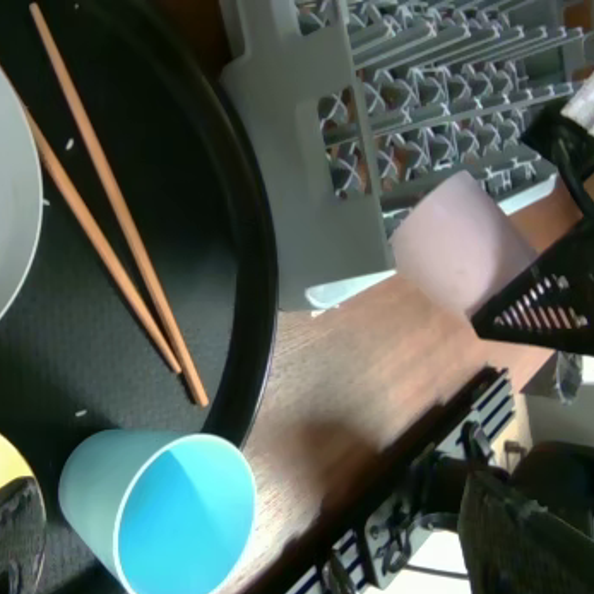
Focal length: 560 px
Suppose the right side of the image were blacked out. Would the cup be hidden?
No
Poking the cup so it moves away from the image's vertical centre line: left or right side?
Right
